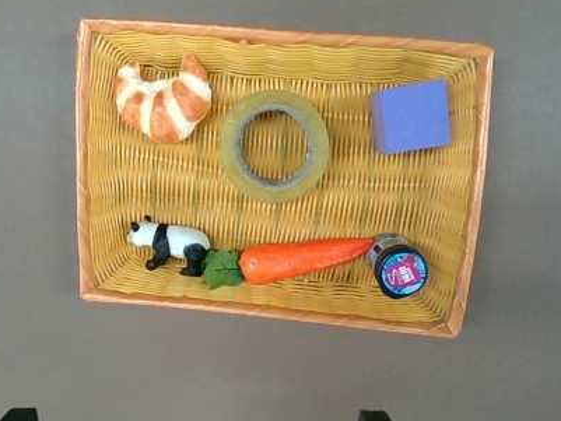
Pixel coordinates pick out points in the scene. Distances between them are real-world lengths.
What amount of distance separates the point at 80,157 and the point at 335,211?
0.897ft

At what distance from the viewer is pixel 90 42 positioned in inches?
20.86

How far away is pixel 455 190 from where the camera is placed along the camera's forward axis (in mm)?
555

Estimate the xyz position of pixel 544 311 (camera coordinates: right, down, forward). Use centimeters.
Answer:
(28.9, 11.2, 61.5)

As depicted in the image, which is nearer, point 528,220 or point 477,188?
point 477,188

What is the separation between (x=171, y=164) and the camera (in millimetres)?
593

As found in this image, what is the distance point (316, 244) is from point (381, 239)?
0.067 metres

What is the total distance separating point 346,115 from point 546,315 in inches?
12.27

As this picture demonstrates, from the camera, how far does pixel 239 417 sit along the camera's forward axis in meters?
0.630

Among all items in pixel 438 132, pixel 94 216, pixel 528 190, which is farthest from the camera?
pixel 528 190

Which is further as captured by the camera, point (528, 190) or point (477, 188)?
point (528, 190)

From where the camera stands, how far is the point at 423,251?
1.929 ft

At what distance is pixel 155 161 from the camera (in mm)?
591

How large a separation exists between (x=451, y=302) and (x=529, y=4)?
309 millimetres

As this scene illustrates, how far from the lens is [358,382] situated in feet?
2.051

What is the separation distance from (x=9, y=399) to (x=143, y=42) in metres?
0.454

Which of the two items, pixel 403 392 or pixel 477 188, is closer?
pixel 477 188

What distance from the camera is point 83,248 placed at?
21.68 inches

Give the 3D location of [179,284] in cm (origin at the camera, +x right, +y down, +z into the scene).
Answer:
(-11.0, 8.1, 58.2)

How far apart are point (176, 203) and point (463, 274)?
307 mm

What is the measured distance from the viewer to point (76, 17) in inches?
22.59

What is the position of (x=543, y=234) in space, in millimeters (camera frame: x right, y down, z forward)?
(280, 26, 604)

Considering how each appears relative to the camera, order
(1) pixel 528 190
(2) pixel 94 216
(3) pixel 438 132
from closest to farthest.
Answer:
(3) pixel 438 132, (2) pixel 94 216, (1) pixel 528 190
